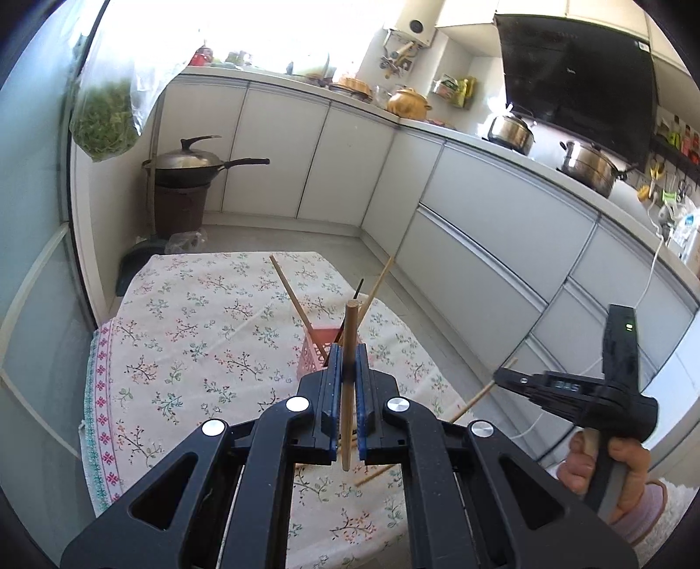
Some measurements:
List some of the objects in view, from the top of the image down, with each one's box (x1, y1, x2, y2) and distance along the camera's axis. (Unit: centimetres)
- yellow pot: [387, 88, 432, 121]; 114.6 cm
- stainless steel pot: [487, 115, 534, 155]; 91.0 cm
- black wok with lid: [155, 135, 270, 189]; 74.2 cm
- brown bucket: [154, 184, 210, 239]; 85.0 cm
- clear plastic bag: [164, 228, 207, 255]; 76.6 cm
- pink plastic basket: [297, 327, 339, 379]; 33.3 cm

